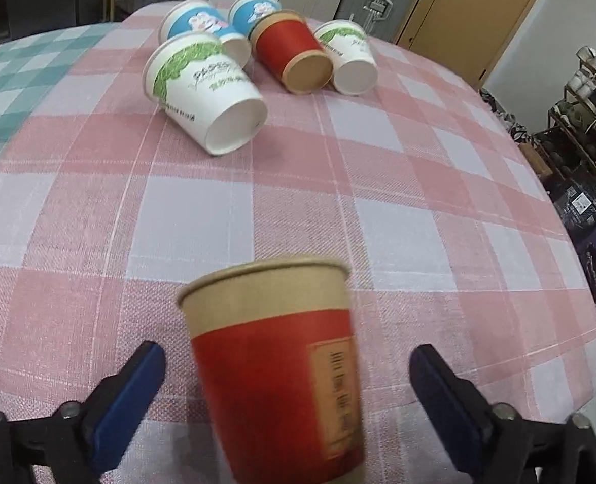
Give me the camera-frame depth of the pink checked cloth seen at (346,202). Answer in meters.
0.233
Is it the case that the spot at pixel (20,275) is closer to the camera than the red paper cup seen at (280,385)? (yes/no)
No.
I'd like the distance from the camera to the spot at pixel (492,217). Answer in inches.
11.6
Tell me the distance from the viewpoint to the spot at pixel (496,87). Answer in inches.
85.6
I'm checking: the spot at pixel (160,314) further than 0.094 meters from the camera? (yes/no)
Yes.
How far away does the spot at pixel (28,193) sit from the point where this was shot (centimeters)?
16.0
